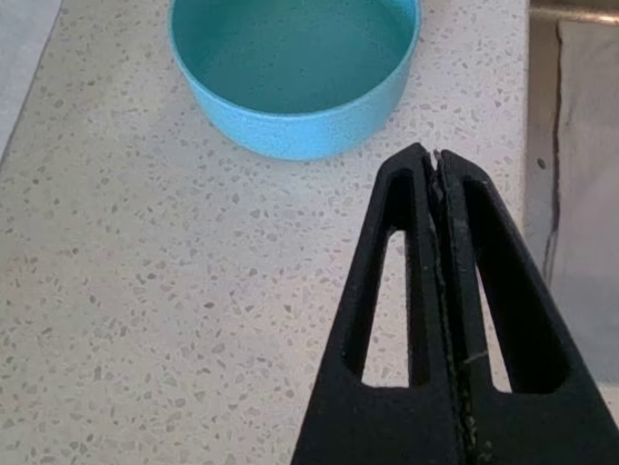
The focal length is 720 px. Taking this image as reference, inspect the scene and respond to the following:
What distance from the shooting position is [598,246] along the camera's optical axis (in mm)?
384

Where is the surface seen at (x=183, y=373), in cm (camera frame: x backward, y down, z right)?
(-31.7, 6.1, -5.4)

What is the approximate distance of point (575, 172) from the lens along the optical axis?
1.340ft

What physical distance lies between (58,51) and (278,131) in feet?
0.49

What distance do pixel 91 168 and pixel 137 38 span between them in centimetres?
8.2

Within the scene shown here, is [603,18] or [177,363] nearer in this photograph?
[177,363]

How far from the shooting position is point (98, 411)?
0.31 meters

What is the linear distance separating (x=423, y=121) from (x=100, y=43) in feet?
0.59

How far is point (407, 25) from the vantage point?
0.35 metres

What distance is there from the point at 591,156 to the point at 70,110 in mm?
294

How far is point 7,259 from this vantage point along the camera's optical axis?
0.34 metres

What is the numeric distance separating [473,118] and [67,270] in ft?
0.69

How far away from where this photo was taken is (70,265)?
0.34 meters

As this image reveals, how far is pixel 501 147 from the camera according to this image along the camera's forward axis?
35.4cm

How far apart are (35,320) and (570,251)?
27.1 centimetres

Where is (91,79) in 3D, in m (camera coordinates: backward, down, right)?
(-0.382, -0.080, -0.113)

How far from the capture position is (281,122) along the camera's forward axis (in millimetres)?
312

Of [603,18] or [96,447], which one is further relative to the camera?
[603,18]

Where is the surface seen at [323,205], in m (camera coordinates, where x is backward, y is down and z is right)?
(-0.346, -0.013, 0.008)

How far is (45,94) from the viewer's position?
37.9 cm
